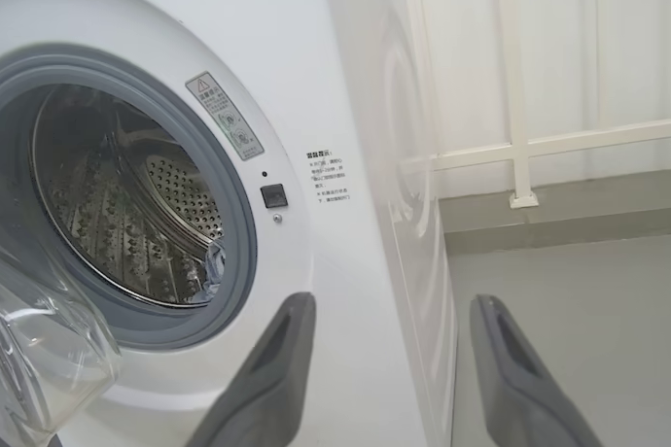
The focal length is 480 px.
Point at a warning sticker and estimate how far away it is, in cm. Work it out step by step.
Pixel: (204, 87)
Endpoints: (196, 77), (256, 156)
Span in pixels = √((256 − 196)² + (156 − 77)²) = 99 px
True span ≈ 8.0 cm
Distance from the camera = focal length × true span / span in pixels = 480 × 8.0 / 99 = 38.8 cm
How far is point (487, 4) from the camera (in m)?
1.03
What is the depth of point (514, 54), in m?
1.04
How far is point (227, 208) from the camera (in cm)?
43.8
